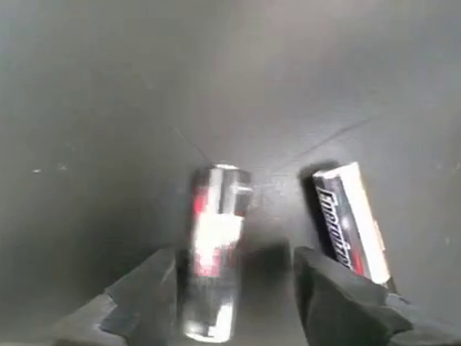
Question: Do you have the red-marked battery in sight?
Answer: yes

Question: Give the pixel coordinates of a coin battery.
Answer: coin battery not visible

